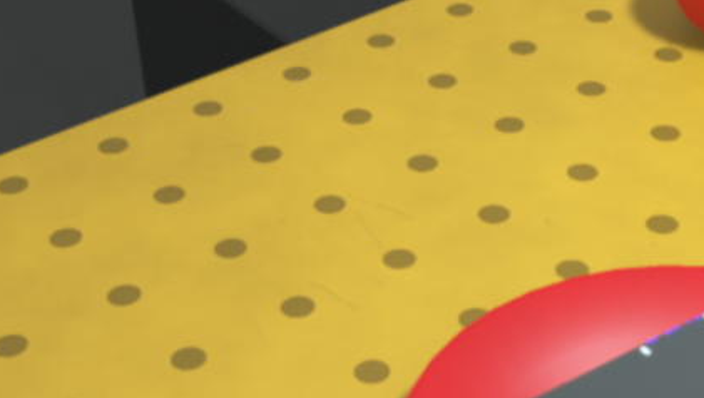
From the camera's point of view, is the surface at (64, 76) or the surface at (569, 142) farther away? Answer in a sentence.
Of the surface at (569, 142) and the surface at (64, 76), the camera is farther from the surface at (64, 76).

Range to the surface at (221, 382)? Give it in centimeters. Answer in a sentence.
The surface at (221, 382) appears at a camera distance of 62.5 cm.

In the actual world, the surface at (494, 134) is how far from the surface at (179, 278)? Give it in centimeters. Answer in a sentence.
Between the surface at (494, 134) and the surface at (179, 278), the distance is 16.8 cm.

What's the camera depth reading for the surface at (25, 373)? Give it in centimeters. Answer in a sentence.
In camera coordinates, the surface at (25, 373) has a depth of 63.5 cm.

What is the Euclidean distance between the surface at (221, 382) and the surface at (146, 34)? Give it in centimeters. Answer in a sentence.
distance from the surface at (221, 382) to the surface at (146, 34) is roughly 146.7 cm

